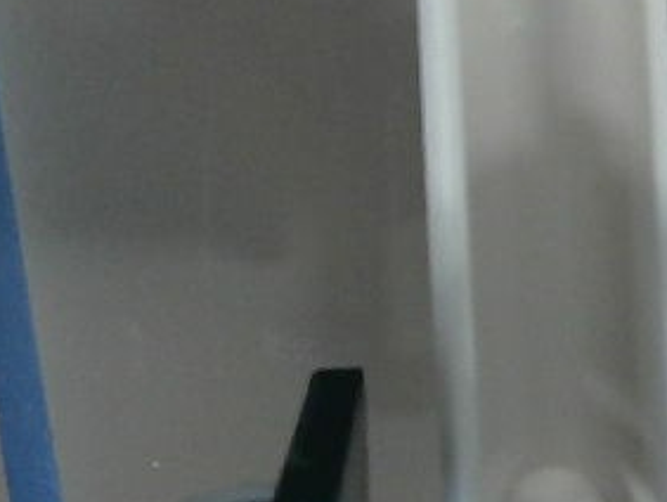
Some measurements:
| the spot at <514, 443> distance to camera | 15 centimeters. |
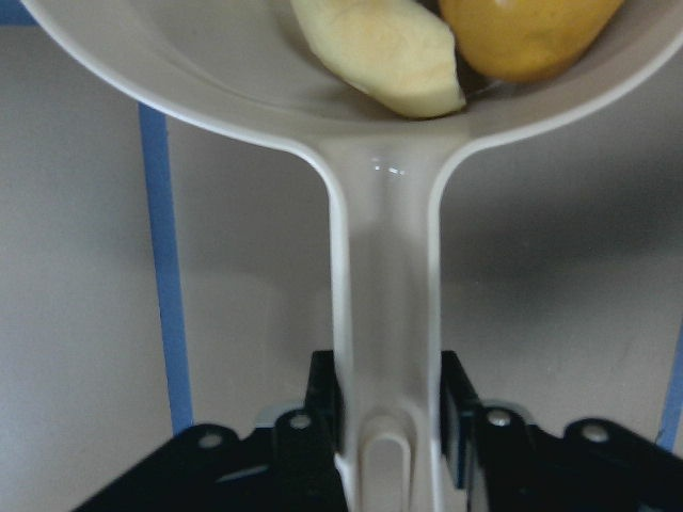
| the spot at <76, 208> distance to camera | 20 centimeters. |
